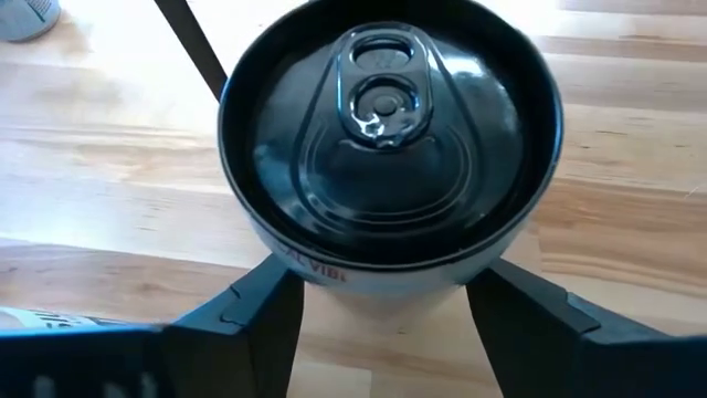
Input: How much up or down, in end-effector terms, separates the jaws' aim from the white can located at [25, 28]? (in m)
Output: up: 0.082 m
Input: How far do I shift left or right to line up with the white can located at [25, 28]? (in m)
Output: left: 0.271 m
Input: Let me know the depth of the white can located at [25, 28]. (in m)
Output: 0.275 m
